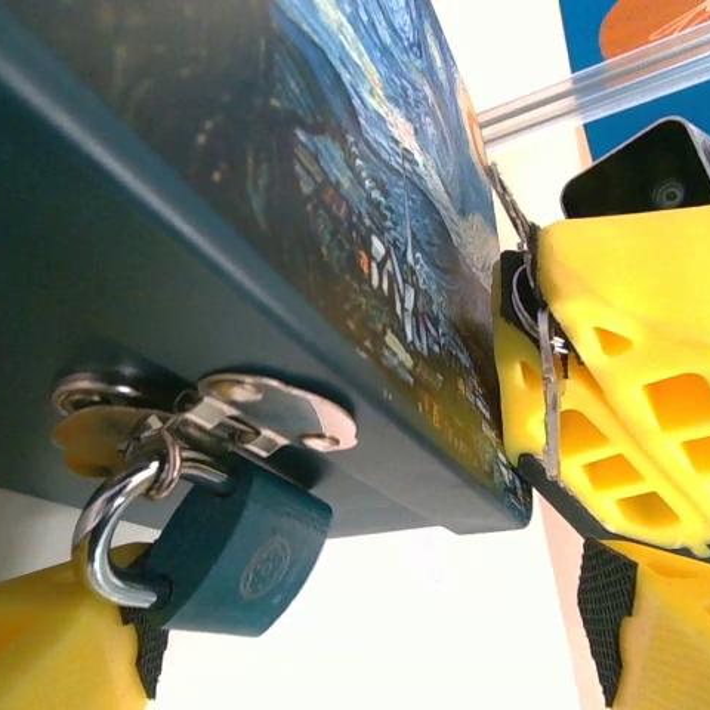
Q1. Sliding the key seen at <552, 408> away from the metal hasp? Push it right or left, as the camera sees it? Answer in JSON.
A1. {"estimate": "right"}

Q2. After rotating the image 360 degrees, is the key seen at <552, 408> on the left or right of the metal hasp? Answer in JSON.
A2. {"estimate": "right"}

